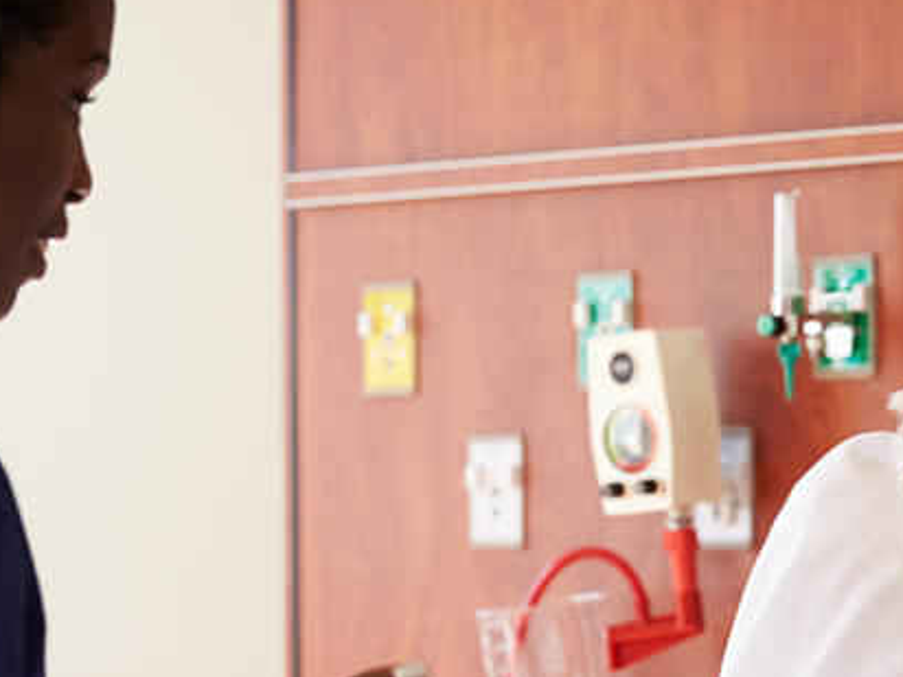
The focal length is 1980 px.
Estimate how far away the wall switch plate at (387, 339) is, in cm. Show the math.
Edges: (387, 282), (387, 397)
Real size ~ 17.7 cm
Size in the image = 397 - 282 = 115 px
Distance from the camera = focal length * real size / size in the image = 1980 * 17.7 / 115 = 304.7 cm
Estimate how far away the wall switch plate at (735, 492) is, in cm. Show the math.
Edges: (724, 428), (724, 550)
Real size ~ 17.3 cm
Size in the image = 550 - 428 = 122 px
Distance from the camera = focal length * real size / size in the image = 1980 * 17.3 / 122 = 280.8 cm
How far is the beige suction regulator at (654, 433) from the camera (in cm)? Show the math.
Edges: (654, 329), (654, 513)
Real size ~ 25.0 cm
Size in the image = 513 - 329 = 184 px
Distance from the camera = focal length * real size / size in the image = 1980 * 25.0 / 184 = 269.0 cm
